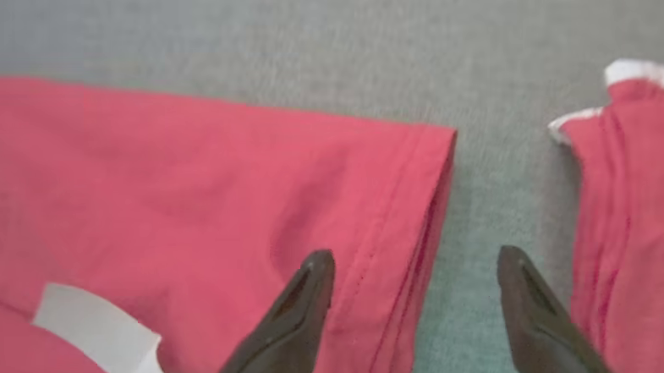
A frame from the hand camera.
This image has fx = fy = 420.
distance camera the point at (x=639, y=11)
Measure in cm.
18.4 cm
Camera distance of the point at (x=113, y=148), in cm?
17.7 cm
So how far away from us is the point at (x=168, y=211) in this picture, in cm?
15.9 cm
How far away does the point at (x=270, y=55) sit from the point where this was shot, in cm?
20.5 cm
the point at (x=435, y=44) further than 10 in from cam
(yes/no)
No
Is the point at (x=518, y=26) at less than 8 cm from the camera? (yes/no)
No
